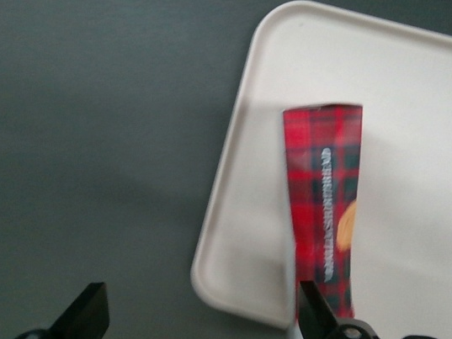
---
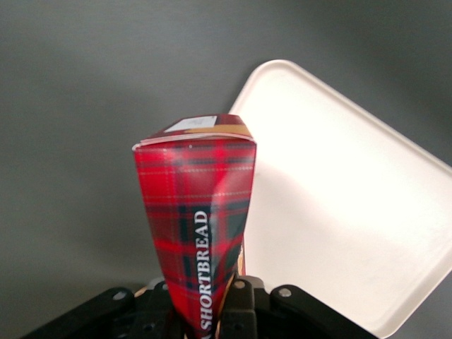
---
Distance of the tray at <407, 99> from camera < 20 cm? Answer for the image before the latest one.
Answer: No.
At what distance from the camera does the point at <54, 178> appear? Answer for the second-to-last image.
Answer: 30.4 cm.
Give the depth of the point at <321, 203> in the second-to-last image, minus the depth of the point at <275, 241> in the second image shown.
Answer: -14.1 cm.
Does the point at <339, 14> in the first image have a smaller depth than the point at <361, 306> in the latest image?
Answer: Yes.
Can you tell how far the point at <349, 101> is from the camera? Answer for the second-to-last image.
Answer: 26.1 cm.
